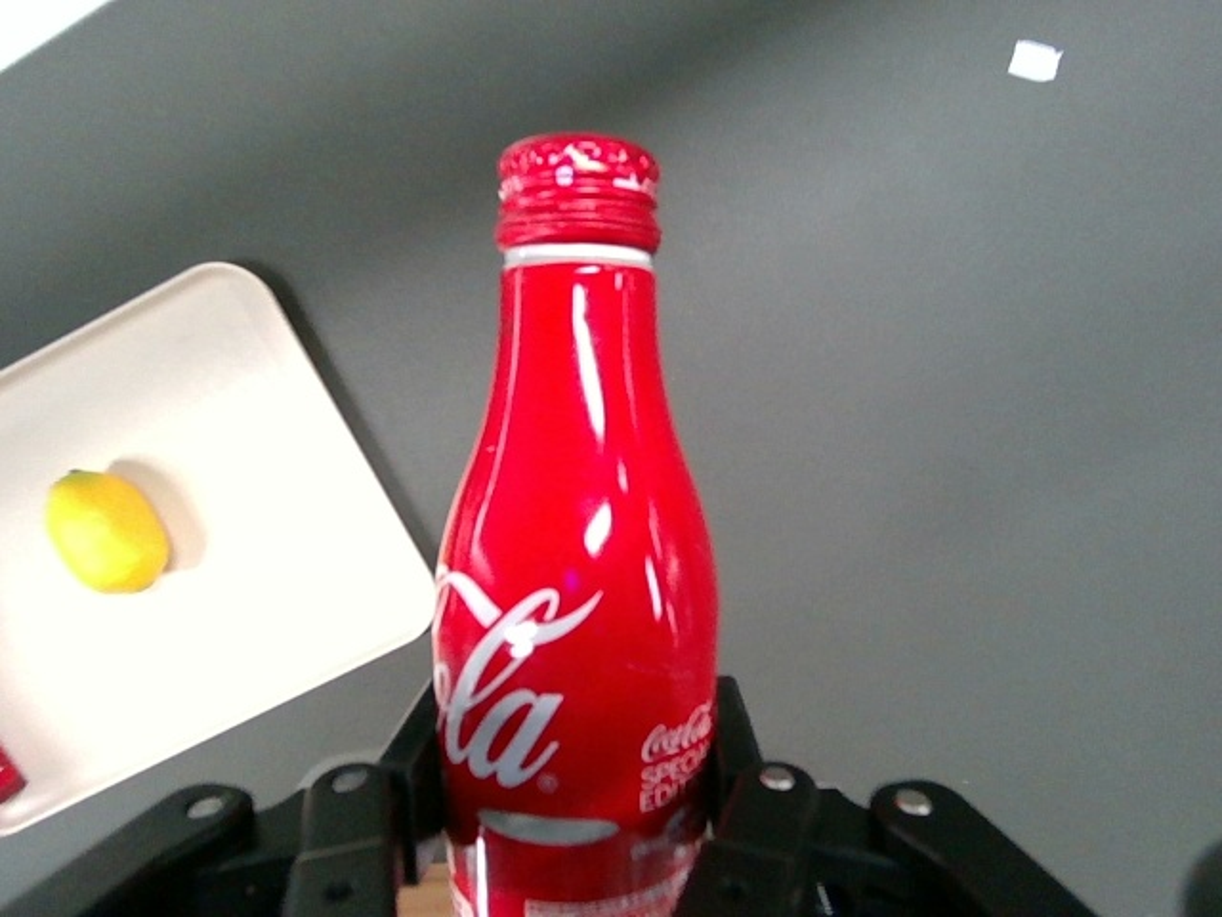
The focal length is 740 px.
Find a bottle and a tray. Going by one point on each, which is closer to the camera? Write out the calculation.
Bottle: at (571, 574), depth ≈ 10.9 cm
Tray: at (231, 574), depth ≈ 48.8 cm
Compare the depths: 10.9 < 48.8
Closer: bottle
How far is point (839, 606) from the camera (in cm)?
49.5
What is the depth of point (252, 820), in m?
0.105
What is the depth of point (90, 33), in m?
0.433
